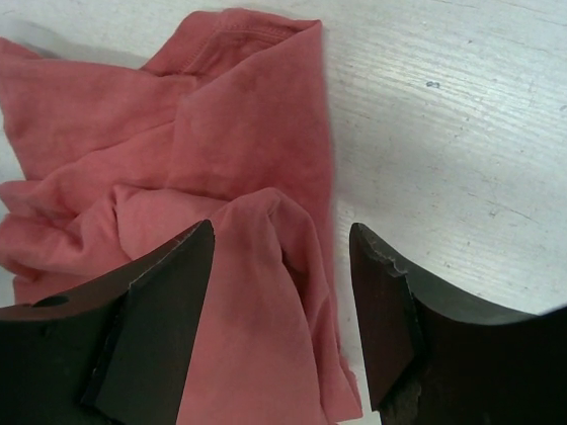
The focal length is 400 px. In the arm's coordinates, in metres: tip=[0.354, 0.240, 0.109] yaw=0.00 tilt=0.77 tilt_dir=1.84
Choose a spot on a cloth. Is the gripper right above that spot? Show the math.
Cloth: pixel (214, 132)
Where the gripper would land: (319, 199)
Error right in the image ≈ -0.055 m
Error up in the image ≈ 0.037 m
Image right, in the arm's axes = (cos(yaw), sin(yaw)) = (cos(0.00), sin(0.00)) = (1.000, 0.000)
Image up, in the arm's axes = (-sin(yaw), cos(yaw)) = (0.000, 1.000)
Move = error right × image right + error up × image up = -0.055 × (1.000, 0.000) + 0.037 × (0.000, 1.000) = (-0.055, 0.037) m
Goal = tip + move = (0.354, 0.240) + (-0.055, 0.037) = (0.299, 0.277) m
Length of the move = √((-0.055)² + 0.037²) = 0.066 m
Lined up (within 0.02 m)? 0.066 ≥ 0.02, so no
